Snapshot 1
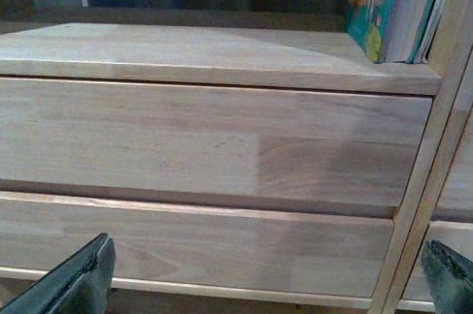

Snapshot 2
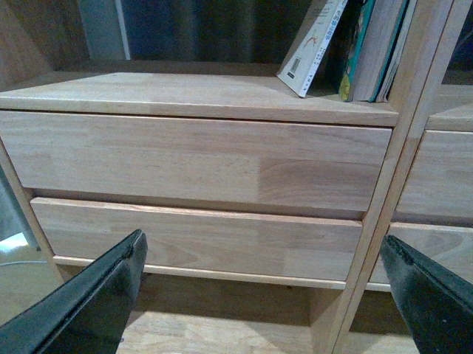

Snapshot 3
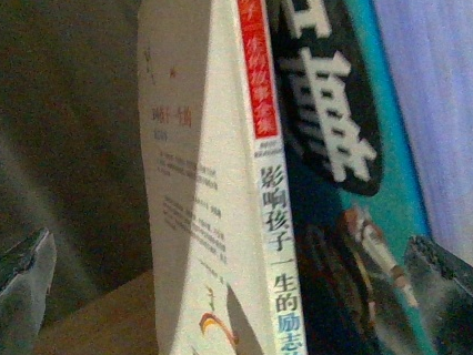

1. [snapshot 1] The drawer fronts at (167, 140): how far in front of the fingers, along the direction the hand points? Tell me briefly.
30.3cm.
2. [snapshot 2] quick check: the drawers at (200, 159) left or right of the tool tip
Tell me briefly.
Should be left.
